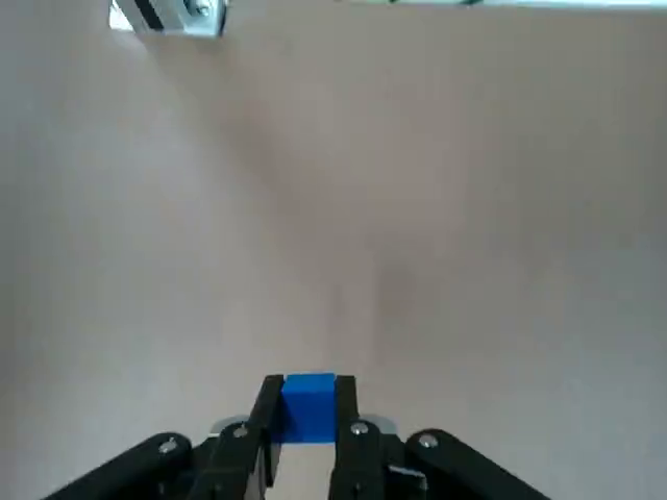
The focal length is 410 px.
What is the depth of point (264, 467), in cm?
11.2
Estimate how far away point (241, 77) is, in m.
0.278
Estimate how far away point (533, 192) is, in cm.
26.5
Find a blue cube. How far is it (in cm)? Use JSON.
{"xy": [309, 406], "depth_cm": 13.2}
